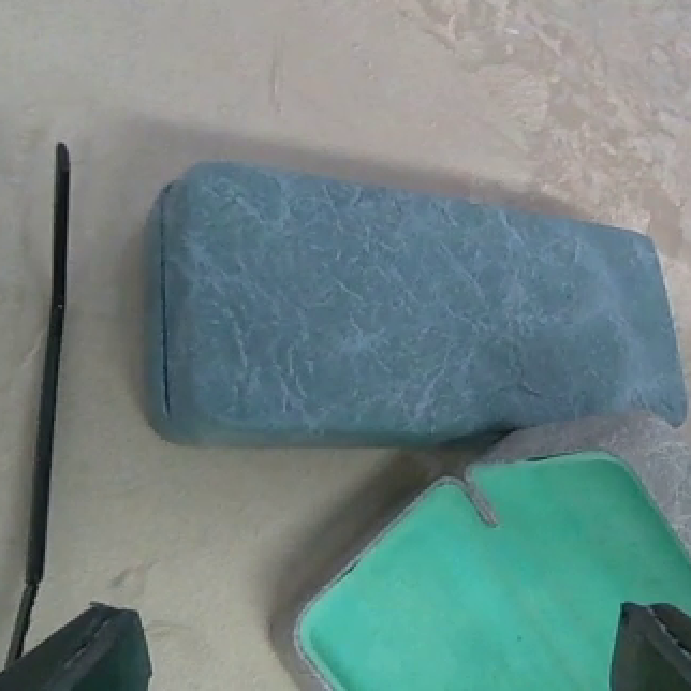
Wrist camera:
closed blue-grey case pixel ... <410, 312>
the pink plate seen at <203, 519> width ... Can't see any pink plate.
